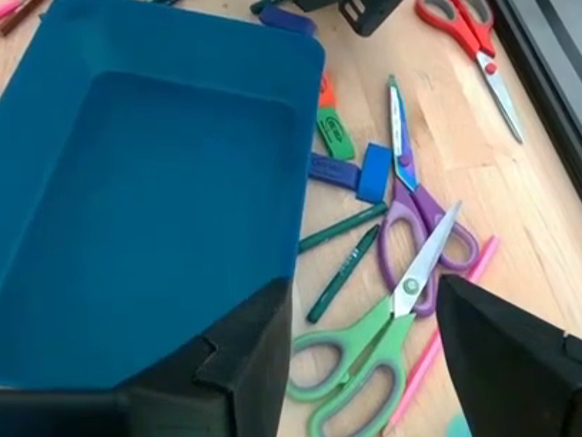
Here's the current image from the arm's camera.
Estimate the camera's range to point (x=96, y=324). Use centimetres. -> 28.7 cm from the camera.
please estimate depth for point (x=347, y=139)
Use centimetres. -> About 36.2 cm.
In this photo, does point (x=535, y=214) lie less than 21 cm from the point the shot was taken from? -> No
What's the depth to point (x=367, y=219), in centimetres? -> I'd estimate 33.7 cm.
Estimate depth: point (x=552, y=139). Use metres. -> That's 0.392 m.
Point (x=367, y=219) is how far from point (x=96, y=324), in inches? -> Around 7.6 in, point to point.
